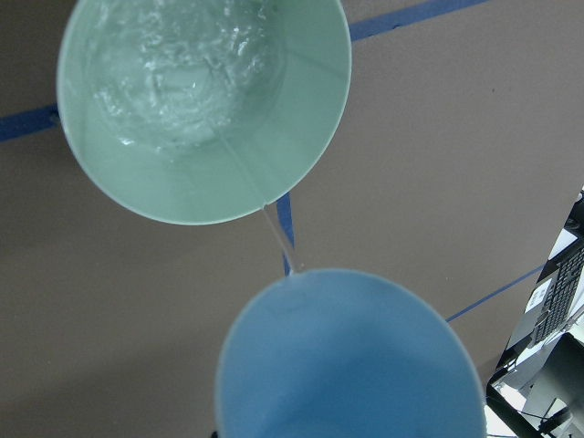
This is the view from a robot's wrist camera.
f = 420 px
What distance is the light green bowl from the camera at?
Approx. 7.9 inches.

